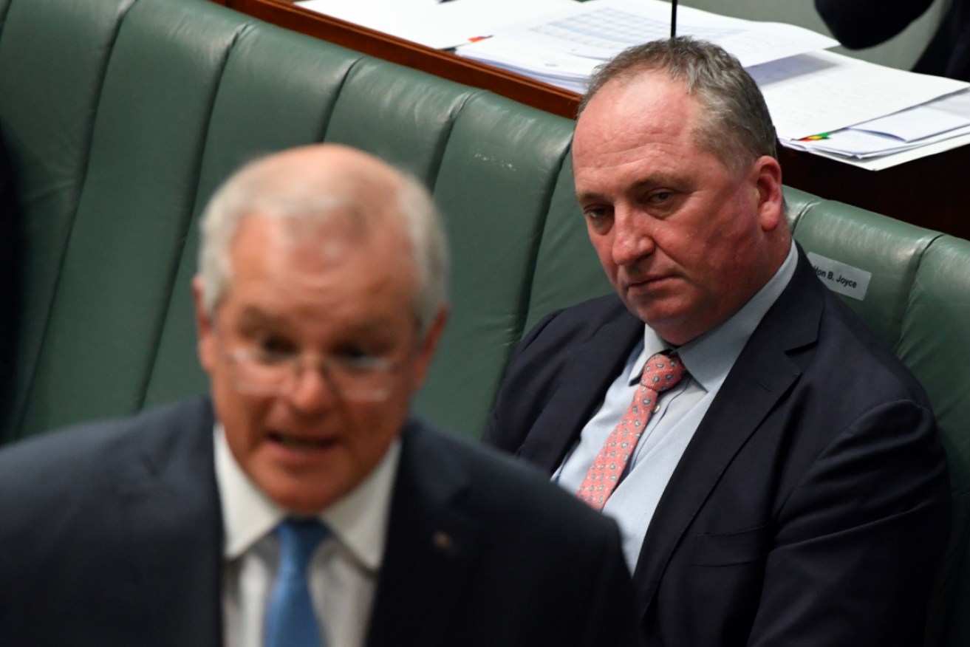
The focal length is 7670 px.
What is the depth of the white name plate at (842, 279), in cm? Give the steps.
Edge pixels: (806, 253), (871, 276)
Real size: about 5.2 cm
Apparent size = sqrt((871 - 806)^2 + (276 - 253)^2) = 69 px
Depth = focal length * real size / apparent size = 7670 * 5.2 / 69 = 578.0 cm
